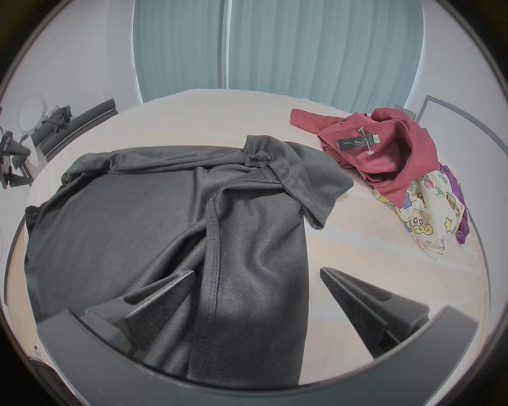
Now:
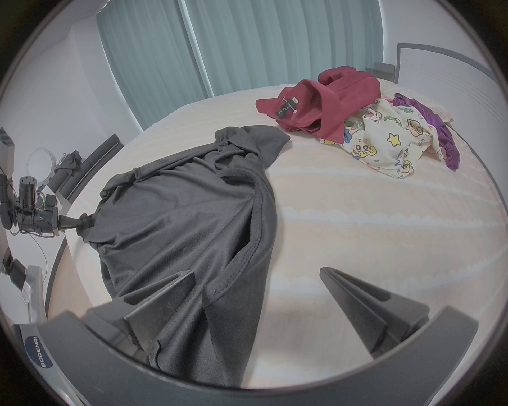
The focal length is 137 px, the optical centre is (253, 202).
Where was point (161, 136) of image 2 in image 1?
[160, 115]
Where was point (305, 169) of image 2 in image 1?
[371, 240]
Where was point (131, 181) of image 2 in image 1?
[103, 170]
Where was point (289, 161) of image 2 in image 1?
[352, 221]
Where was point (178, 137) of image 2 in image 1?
[181, 122]
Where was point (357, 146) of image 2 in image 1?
[415, 218]
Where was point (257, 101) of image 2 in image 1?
[293, 111]
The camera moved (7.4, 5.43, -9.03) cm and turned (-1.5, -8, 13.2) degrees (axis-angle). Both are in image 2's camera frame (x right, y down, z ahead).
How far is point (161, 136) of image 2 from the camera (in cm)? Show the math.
In image 1: (160, 115)
Lens distortion: too large to triangulate
Estimated depth: about 51.8 cm
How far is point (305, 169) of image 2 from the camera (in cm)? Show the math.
In image 1: (371, 240)
Lens distortion: too large to triangulate
Estimated depth: about 19.0 cm
